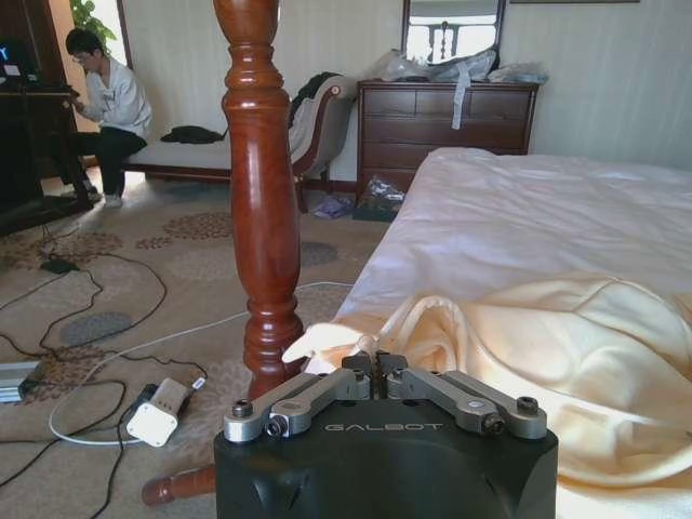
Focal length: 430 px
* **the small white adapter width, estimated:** 95mm
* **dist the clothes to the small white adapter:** 1011mm
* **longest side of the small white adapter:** 174mm
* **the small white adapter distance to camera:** 1043mm
